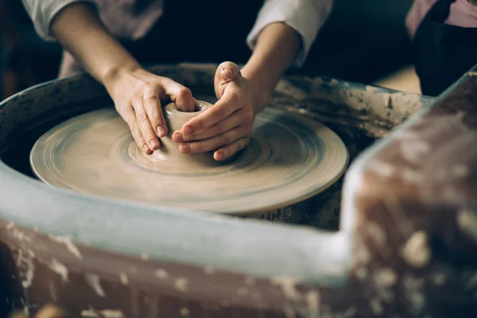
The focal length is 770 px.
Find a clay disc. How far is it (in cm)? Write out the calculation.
Location: (214, 189)
Edge pixels: (30, 160), (345, 168)
Size in pixels = √((345 - 30)² + (168 - 160)²) = 315 px
Actual size ≈ 35.0 cm
Depth = focal length × actual size / size in pixels = 770 × 35.0 / 315 = 85.6 cm
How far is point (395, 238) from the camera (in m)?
0.601
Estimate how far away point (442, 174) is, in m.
0.604
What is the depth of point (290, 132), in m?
0.952
